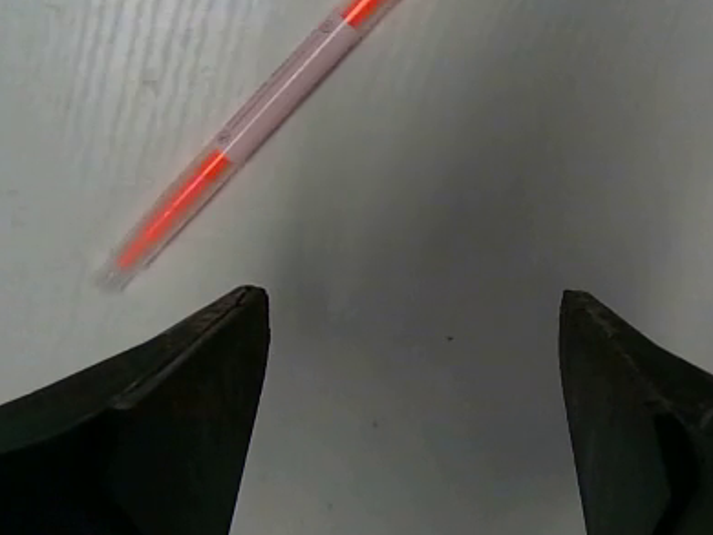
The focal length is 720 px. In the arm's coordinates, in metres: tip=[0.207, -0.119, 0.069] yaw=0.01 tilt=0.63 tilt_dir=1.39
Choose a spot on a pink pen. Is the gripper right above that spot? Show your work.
Pink pen: at (295, 83)
Going straight down, the gripper lands at: (390, 225)
Error right in the picture: about -0.026 m
Error up in the picture: about 0.041 m
Picture right, in the arm's axes = (cos(yaw), sin(yaw)) = (cos(0.01), sin(0.01)) = (1.000, 0.010)
Picture up, in the arm's axes = (-sin(yaw), cos(yaw)) = (-0.010, 1.000)
Move = error right * picture right + error up * picture up = -0.026 * (1.000, 0.010) + 0.041 * (-0.010, 1.000) = (-0.026, 0.041) m
Target = tip + move = (0.207, -0.119) + (-0.026, 0.041) = (0.181, -0.078) m
Length of the move = sqrt((-0.026)^2 + 0.041^2) = 0.049 m
Lined up (within 0.02 m)? 0.049 >= 0.02, so no
